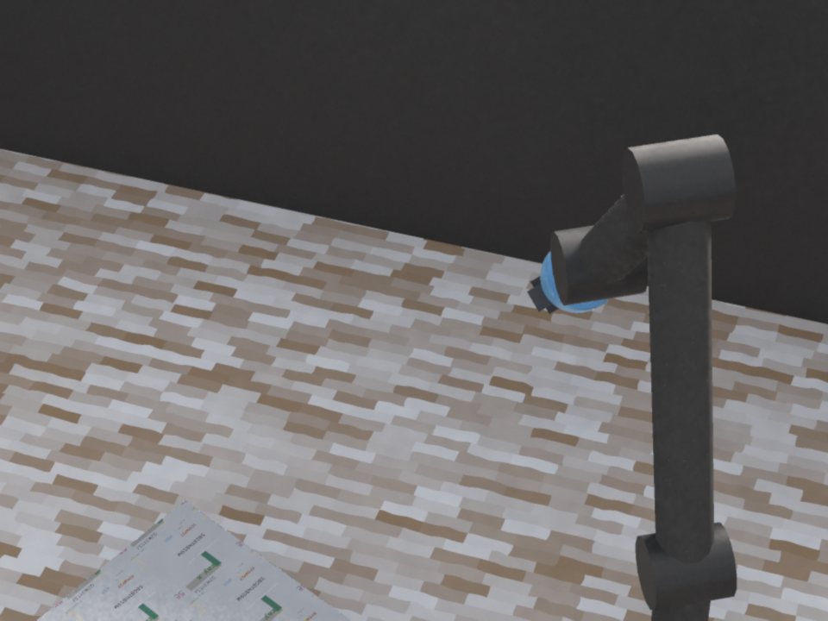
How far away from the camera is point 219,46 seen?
1.85 m

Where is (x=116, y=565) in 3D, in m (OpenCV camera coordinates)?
(-0.246, 0.211, 1.583)

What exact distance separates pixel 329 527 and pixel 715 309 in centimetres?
44.9

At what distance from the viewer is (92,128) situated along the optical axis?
6.536 ft

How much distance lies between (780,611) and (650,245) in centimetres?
44.3

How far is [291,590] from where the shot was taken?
61.36 inches

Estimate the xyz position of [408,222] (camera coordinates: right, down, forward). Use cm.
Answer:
(-0.6, -8.9, 193.0)

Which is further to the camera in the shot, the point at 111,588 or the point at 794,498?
the point at 794,498

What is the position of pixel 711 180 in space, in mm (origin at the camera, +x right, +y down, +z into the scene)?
(196, -85, 1259)

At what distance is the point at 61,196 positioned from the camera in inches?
78.92

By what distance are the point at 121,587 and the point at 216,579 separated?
78 mm

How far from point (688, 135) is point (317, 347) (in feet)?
1.33

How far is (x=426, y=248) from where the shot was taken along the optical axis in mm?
1928

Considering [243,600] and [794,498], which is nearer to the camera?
[243,600]

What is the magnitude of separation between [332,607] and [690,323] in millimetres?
416

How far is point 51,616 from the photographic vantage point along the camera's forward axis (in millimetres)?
1548

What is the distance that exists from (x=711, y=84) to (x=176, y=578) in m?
0.63

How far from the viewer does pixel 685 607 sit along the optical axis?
1437mm

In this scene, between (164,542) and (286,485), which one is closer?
(164,542)

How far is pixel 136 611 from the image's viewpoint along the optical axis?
1548mm

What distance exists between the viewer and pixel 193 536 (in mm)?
1602
